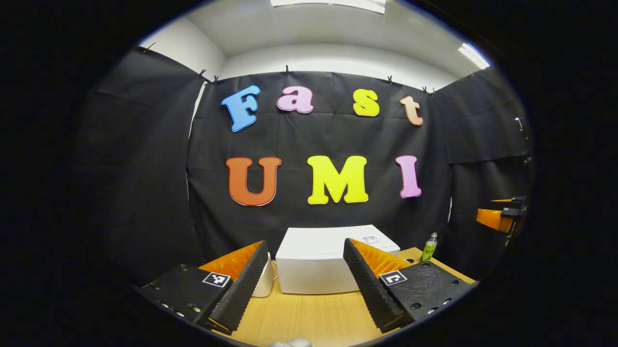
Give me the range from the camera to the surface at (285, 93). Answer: 81.3 cm.
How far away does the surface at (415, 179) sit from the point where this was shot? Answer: 79.3 cm.
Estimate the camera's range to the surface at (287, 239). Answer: 50.8 cm.
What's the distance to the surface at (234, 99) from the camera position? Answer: 75.8 cm.
